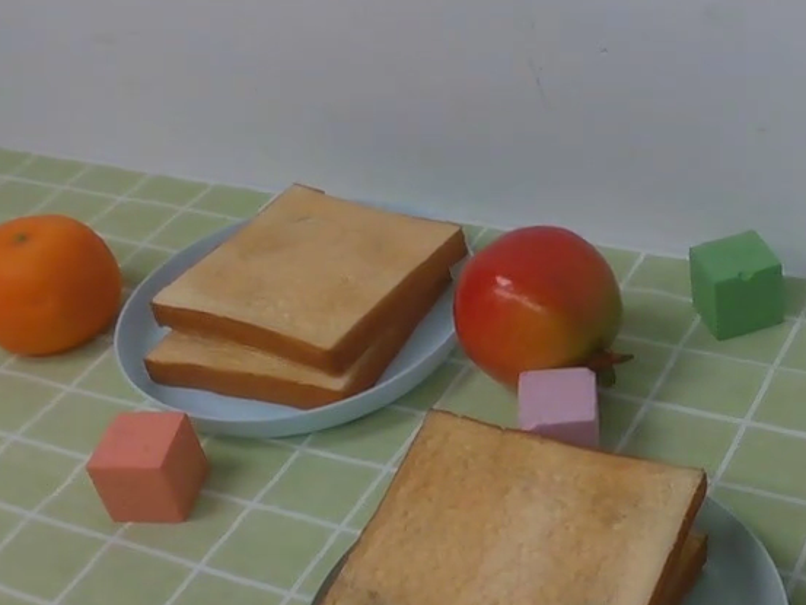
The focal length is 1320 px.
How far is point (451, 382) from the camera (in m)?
0.64
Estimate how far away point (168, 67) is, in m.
0.79
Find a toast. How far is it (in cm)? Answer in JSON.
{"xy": [302, 286], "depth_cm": 65.9}
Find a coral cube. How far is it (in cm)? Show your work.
Location: (146, 465)
Opposite edges: (86, 468), (209, 465)
Size in the image = √((209 − 86)² + (468 − 465)²) = 123 px
Physical size ≈ 5.4 cm
Depth = focal length × physical size ÷ size in the image = 1320 × 5.4 ÷ 123 = 58.0 cm
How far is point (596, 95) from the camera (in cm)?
66.0
